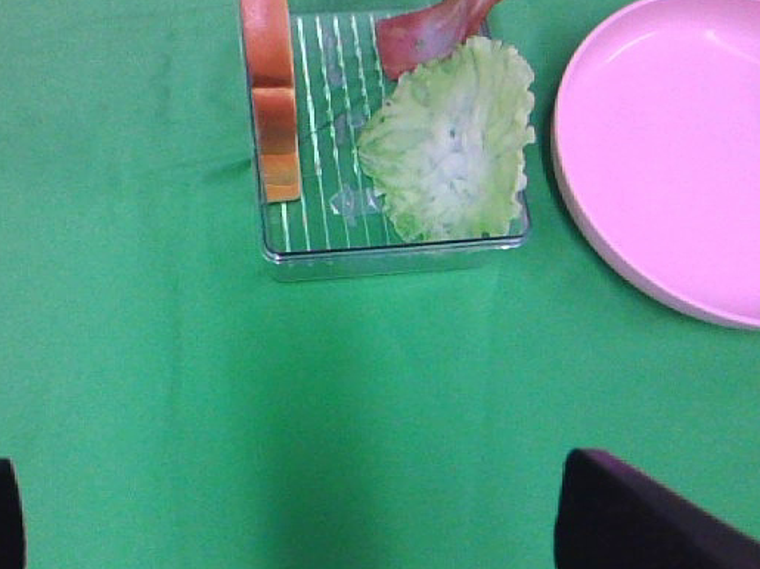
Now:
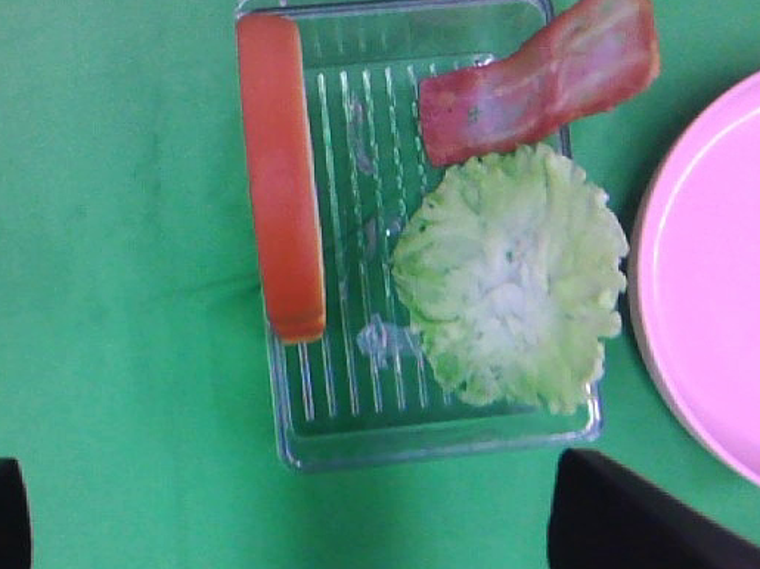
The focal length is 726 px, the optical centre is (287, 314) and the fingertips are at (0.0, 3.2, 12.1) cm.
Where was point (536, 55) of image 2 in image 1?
out of view
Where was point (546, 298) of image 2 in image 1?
[482, 152]
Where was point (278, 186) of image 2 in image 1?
out of view
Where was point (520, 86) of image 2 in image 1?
[452, 14]
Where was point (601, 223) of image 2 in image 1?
[513, 68]
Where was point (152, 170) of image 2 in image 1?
[164, 80]
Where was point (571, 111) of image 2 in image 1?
[487, 4]
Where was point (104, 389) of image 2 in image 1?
[116, 238]
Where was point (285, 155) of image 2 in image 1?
out of view
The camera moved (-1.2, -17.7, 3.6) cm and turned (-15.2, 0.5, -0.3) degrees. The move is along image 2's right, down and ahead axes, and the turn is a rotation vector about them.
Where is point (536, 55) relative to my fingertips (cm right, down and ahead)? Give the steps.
In image 1: out of view, so can't triangulate
Estimated depth ~ 31.1 cm
Right of the camera ~ 10.5 cm
Down from the camera ~ -11.0 cm
From the fingertips = (right, down, depth) - fingertips = (10.5, -11.0, 31.1) - (0.0, 3.2, 12.1) = (10.5, -14.2, 19.0) cm
Between the fingers? no
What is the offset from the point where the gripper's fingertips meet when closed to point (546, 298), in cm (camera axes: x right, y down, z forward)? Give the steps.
In image 1: (482, 152)
Lens distortion: small
Without the rotation = (482, 152) rotated by (15.2, -0.5, 0.3) degrees = (496, -67)
Parallax in y = -67 - 298 = -365 px
Pixels from centre = -67 - 314 = -381 px
Depth = (focal length * move down - pixels from centre * move ahead) / parallax = (726 * (-17.7) - (-381) * 3.6) / (-365) = (-12850.2 - (-1371.6)) / (-365) = -11478.6 / (-365) = 31.4 cm
Right of the camera = (x - centre x) * depth / focal length = (546 - 287) * 31.4 / 726 = 11.2 cm
Down from the camera = (y - centre y) * depth / focal length = (298 - 314) * 31.4 / 726 = -0.7 cm
From the fingertips = (right, down, depth) - fingertips = (11.2, -0.7, 31.4) - (0.0, 3.2, 12.1) = (11.2, -3.9, 19.3) cm
Between the fingers? no
